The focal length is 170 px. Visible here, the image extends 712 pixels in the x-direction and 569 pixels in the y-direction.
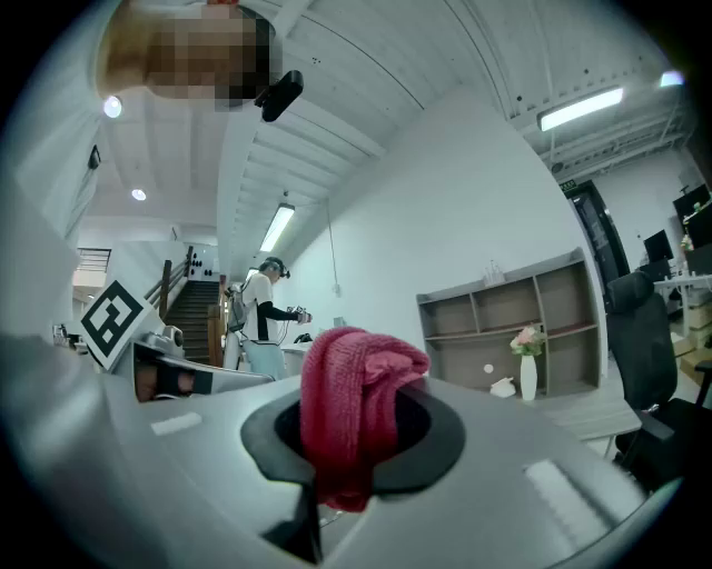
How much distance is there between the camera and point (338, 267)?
1874mm

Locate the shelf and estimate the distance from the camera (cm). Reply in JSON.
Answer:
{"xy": [506, 323], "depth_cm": 69.5}

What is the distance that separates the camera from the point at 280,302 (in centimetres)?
346.4

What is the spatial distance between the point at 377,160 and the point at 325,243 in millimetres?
1165

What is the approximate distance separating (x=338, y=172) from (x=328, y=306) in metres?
1.637

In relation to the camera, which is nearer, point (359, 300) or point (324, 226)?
point (359, 300)

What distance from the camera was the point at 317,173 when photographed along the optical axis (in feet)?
5.849

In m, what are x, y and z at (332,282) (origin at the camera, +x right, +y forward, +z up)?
(-0.294, 1.962, 0.001)

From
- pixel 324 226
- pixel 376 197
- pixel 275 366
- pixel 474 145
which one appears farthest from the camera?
pixel 324 226

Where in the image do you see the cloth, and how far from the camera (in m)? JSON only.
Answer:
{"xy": [354, 411], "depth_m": 0.063}

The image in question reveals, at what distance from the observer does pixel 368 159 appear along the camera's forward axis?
1.610m

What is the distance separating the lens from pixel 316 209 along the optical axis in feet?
7.809

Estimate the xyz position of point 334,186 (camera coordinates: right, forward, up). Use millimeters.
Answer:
(-298, 2020, 1274)

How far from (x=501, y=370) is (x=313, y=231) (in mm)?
2587

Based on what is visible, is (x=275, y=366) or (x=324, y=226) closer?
(x=275, y=366)

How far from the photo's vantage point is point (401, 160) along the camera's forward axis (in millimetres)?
1278

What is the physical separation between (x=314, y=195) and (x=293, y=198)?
29.3 cm

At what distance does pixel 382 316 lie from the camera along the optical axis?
1.367 meters

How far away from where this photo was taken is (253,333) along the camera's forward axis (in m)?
1.150
